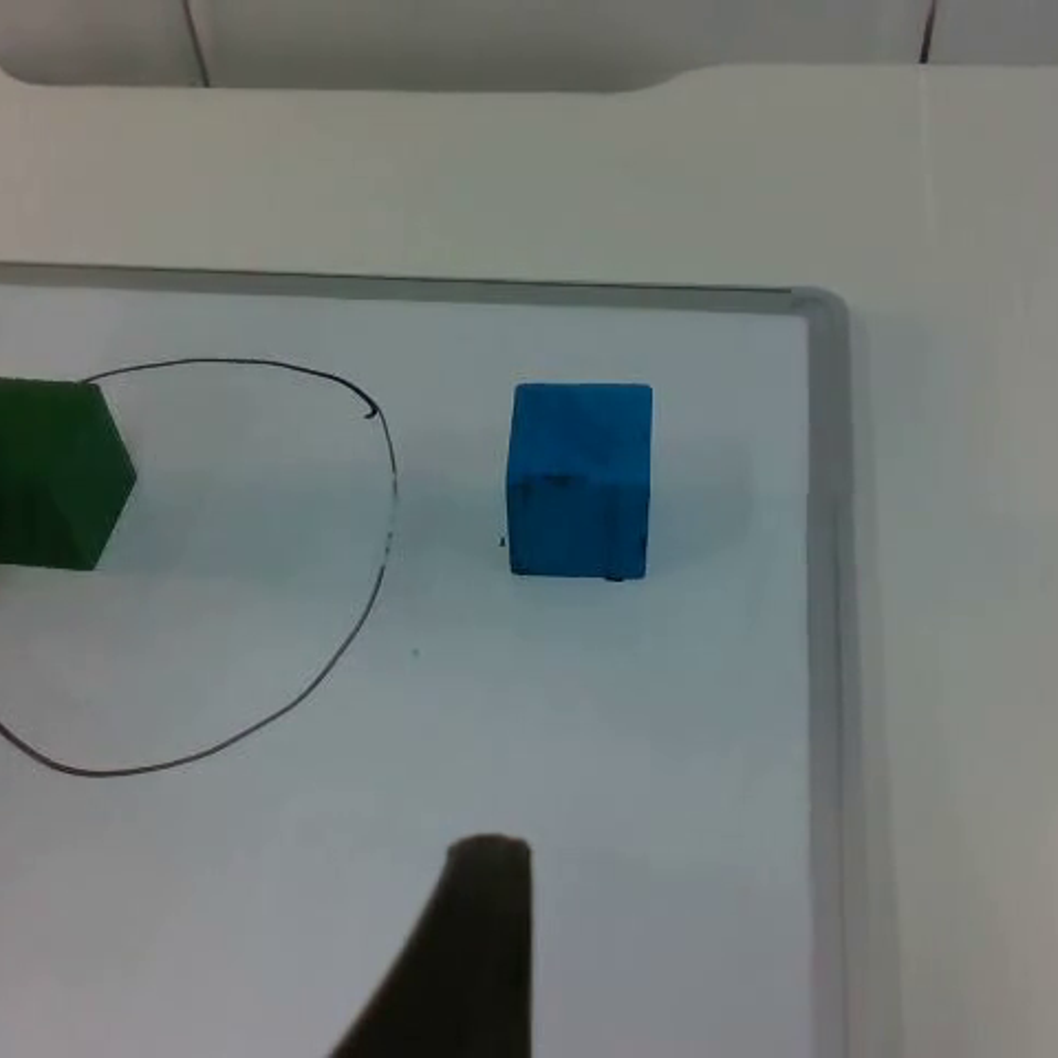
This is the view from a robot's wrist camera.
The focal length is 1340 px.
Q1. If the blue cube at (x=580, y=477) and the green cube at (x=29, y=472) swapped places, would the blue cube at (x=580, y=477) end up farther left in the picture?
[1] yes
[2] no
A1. 1

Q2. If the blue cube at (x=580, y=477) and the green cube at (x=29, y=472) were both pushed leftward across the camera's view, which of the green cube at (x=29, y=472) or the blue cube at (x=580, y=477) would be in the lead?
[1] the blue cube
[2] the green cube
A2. 2

